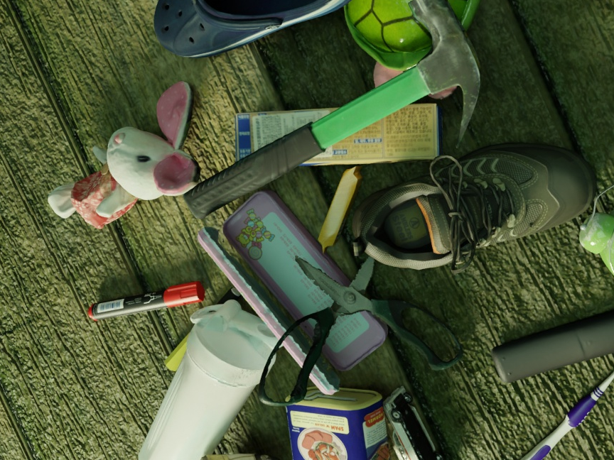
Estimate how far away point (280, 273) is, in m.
0.63
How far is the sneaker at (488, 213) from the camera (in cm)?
59.3
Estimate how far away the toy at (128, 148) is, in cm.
70.1
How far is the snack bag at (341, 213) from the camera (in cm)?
68.3
